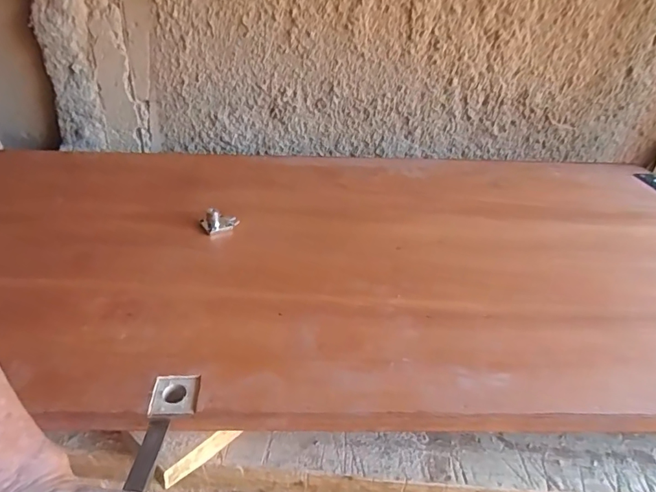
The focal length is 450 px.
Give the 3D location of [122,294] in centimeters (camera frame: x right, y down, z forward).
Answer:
(-24.2, 5.8, 51.4)

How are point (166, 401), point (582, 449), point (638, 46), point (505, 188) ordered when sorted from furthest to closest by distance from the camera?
point (638, 46) > point (505, 188) > point (582, 449) > point (166, 401)

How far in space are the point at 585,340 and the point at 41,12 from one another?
3.407ft

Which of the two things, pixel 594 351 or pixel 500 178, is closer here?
pixel 594 351

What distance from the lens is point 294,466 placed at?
1.375ft

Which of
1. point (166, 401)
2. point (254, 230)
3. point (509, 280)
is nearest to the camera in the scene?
point (166, 401)

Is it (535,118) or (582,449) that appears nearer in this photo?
(582,449)

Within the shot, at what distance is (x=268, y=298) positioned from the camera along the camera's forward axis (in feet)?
1.735

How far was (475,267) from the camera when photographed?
61.0 centimetres

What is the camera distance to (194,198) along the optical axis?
28.34 inches

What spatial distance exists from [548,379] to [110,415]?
416 millimetres

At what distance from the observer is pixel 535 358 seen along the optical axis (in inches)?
18.77

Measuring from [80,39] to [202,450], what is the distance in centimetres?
83.0

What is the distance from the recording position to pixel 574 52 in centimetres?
92.3

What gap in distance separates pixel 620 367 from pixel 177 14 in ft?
2.973

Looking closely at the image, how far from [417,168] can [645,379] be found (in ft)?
1.701

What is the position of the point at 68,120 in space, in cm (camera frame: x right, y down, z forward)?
(-55.0, -26.6, 92.1)

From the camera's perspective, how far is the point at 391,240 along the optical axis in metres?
0.653

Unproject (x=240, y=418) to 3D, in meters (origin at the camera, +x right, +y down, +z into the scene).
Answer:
(-0.080, 0.156, 0.402)

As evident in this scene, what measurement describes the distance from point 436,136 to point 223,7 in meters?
0.513

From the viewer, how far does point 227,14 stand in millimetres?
862

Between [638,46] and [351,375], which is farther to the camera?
[638,46]

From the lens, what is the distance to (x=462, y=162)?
90.9cm
